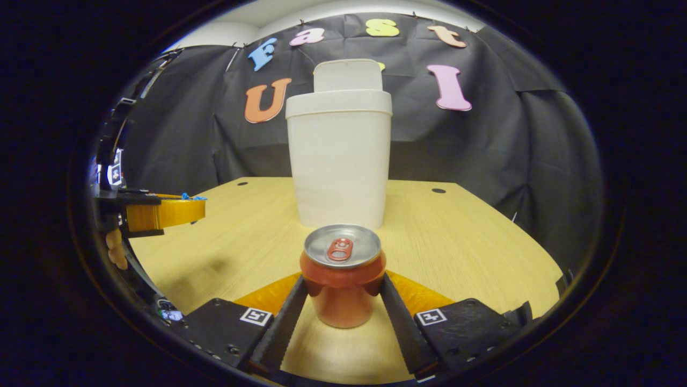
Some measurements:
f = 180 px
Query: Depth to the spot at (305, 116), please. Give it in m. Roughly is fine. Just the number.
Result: 0.27
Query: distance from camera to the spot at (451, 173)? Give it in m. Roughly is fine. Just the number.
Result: 0.66
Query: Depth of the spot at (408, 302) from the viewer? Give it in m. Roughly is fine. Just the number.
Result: 0.09
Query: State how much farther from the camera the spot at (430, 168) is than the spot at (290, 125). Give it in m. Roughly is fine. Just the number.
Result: 0.40
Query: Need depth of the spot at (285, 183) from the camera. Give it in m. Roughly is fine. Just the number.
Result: 0.73
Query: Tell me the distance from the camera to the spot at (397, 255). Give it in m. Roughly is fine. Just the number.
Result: 0.26
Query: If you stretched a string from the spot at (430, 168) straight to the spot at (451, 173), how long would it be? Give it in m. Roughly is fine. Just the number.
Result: 0.11
